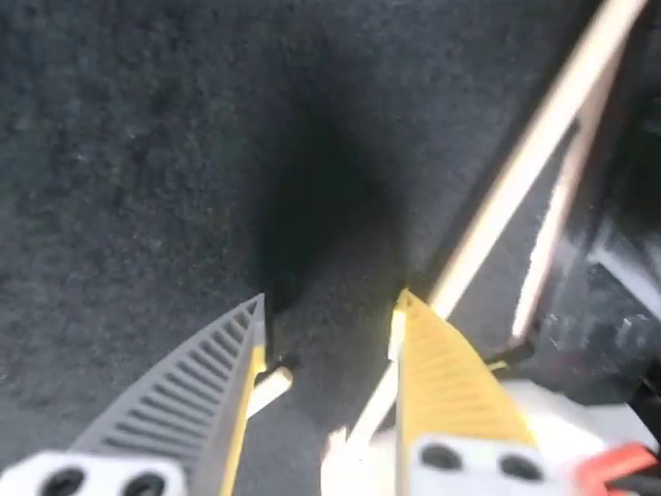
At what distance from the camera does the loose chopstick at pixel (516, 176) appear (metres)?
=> 0.132 metres.
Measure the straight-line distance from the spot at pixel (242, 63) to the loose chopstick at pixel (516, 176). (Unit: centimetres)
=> Best guess: 8.0 centimetres.
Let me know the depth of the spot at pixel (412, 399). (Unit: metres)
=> Its depth is about 0.095 metres.
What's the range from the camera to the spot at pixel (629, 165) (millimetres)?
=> It's roughly 132 millimetres from the lens.
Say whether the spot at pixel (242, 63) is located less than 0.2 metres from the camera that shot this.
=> yes
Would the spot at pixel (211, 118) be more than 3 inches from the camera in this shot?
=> yes
